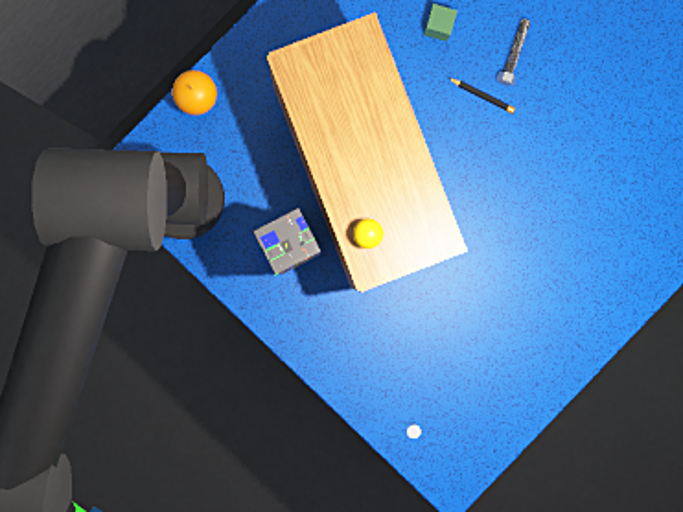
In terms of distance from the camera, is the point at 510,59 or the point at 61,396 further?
the point at 510,59

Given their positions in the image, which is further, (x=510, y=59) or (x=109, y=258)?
(x=510, y=59)

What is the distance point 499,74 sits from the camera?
1.266 metres

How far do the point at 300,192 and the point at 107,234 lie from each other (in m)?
0.539

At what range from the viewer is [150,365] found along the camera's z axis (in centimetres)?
212.4

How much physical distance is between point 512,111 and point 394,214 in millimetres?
330

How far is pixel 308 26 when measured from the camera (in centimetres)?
127.5

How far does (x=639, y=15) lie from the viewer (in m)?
1.291

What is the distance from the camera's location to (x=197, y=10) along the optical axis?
196.5cm

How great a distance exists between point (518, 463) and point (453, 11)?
1.326m

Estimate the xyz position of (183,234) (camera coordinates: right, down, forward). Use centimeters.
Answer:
(-24.0, -3.2, 122.8)

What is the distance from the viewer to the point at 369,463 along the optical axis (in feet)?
7.010

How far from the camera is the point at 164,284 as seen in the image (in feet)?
6.987

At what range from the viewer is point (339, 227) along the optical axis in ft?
3.501

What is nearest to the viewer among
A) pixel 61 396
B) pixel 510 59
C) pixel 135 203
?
pixel 135 203

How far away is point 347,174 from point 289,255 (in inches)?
5.13

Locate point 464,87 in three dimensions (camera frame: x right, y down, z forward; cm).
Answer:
(19.2, -26.2, 127.1)
